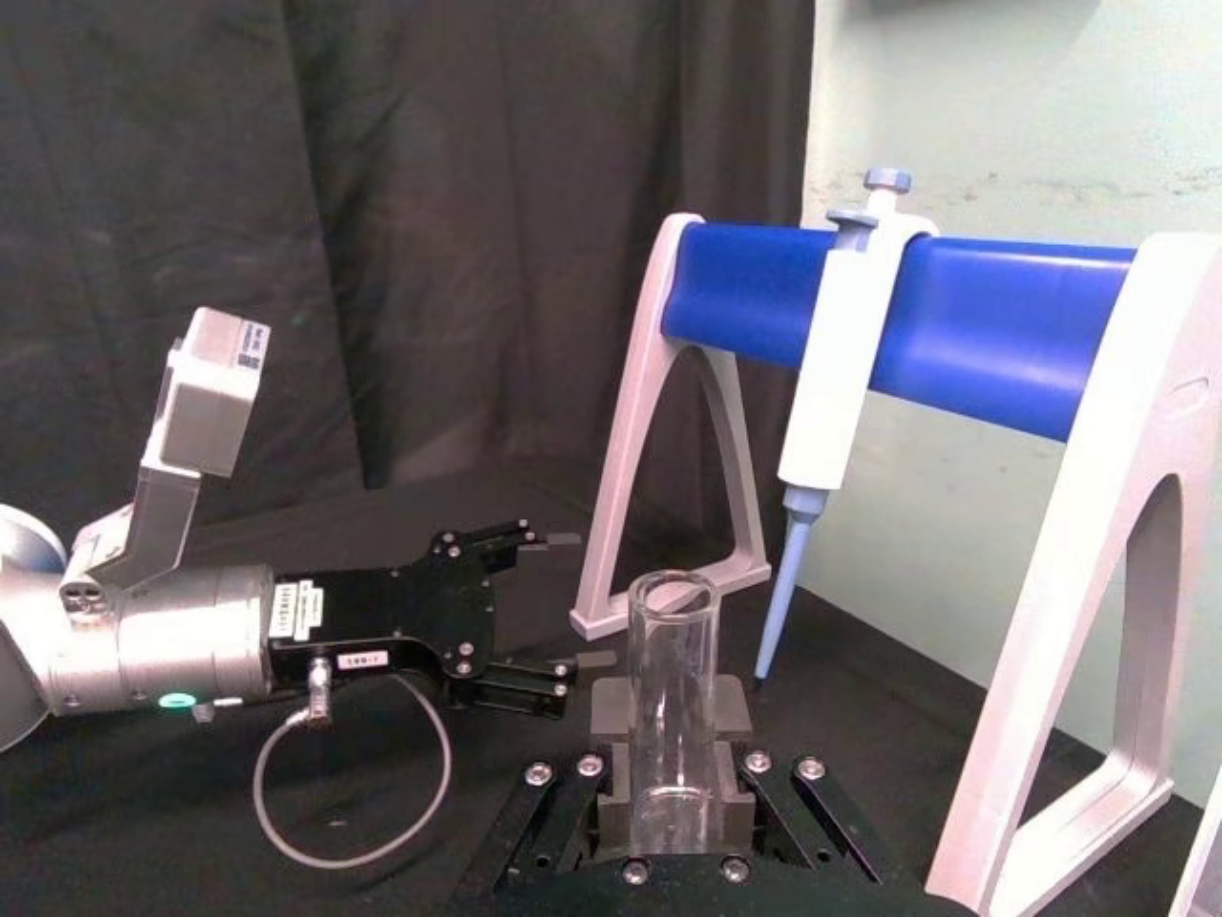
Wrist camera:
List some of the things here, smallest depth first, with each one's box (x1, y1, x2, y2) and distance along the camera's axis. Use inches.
1. blue and white pipette stand: [571, 172, 1222, 917], 9.6 in
2. white and blue pipette: [754, 168, 936, 680], 12.3 in

